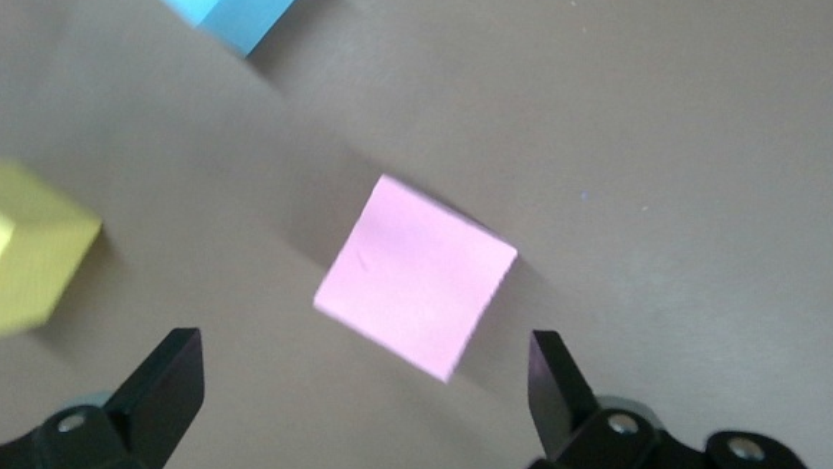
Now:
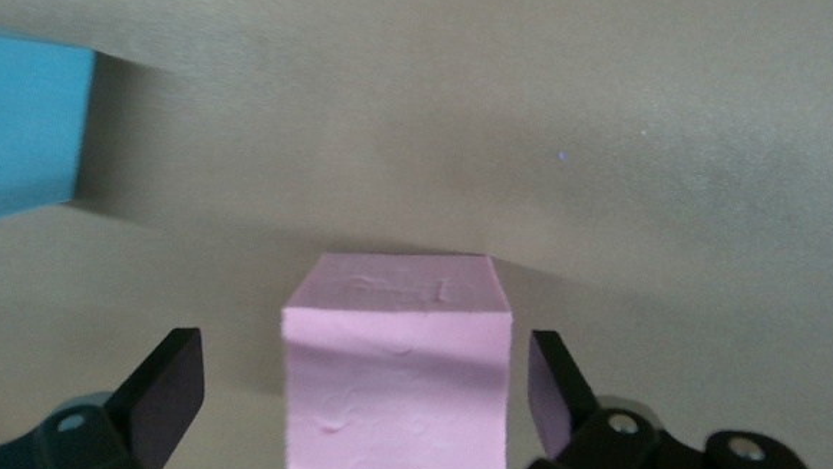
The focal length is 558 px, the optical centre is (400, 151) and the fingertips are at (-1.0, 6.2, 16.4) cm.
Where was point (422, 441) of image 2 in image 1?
[421, 305]
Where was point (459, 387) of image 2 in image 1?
[461, 282]
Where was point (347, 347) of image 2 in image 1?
[406, 222]
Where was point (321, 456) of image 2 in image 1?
[353, 281]
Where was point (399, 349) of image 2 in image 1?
[435, 239]
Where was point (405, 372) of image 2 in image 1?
[432, 255]
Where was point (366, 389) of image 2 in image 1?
[402, 254]
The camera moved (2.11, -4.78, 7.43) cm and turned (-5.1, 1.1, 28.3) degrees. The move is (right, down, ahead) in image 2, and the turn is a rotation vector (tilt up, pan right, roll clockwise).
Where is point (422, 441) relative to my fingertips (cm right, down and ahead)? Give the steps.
Same point in image 1: (421, 305)
Lens distortion: small
Without the rotation = (421, 305) rotated by (5.1, -1.1, -28.3) degrees = (468, 229)
Disparity in y = 229 − 441 = -212 px
Pixels from centre = 229 − 151 = 78 px
Depth = (focal length × move down − pixels from centre × move ahead) / disparity = (558 × (-4.78) − 78 × 7.43) / (-212) = (-2667.24 − 579.54) / (-212) = -3246.78 / (-212) = 15.3 cm
Right of the camera = (x − centre x) × depth / focal length = (422 − 400) × 15.3 / 558 = 0.6 cm
Down from the camera = (y − centre y) × depth / focal length = (441 − 151) × 15.3 / 558 = 8.0 cm
Offset = (right, down, depth) − fingertips = (0.6, 8.0, 15.3) − (-1.0, 6.2, 16.4) = (1.6, 1.8, -1.1) cm
Between the fingers? maybe
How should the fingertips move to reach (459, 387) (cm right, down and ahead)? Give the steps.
Same point in image 1: (461, 282)
Lens distortion: small
Without the rotation = (461, 282) rotated by (5.1, -1.1, -28.3) degrees = (492, 191)
Disparity in y = 191 − 387 = -196 px
Pixels from centre = 191 − 151 = 40 px
Depth = (focal length × move down − pixels from centre × move ahead) / disparity = (558 × (-4.78) − 40 × 7.43) / (-196) = (-2667.24 − 297.2) / (-196) = -2964.44 / (-196) = 15.1 cm
Right of the camera = (x − centre x) × depth / focal length = (459 − 400) × 15.1 / 558 = 1.6 cm
Down from the camera = (y − centre y) × depth / focal length = (387 − 151) × 15.1 / 558 = 6.4 cm
Offset = (right, down, depth) − fingertips = (1.6, 6.4, 15.1) − (-1.0, 6.2, 16.4) = (2.6, 0.2, -1.3) cm
Between the fingers? maybe
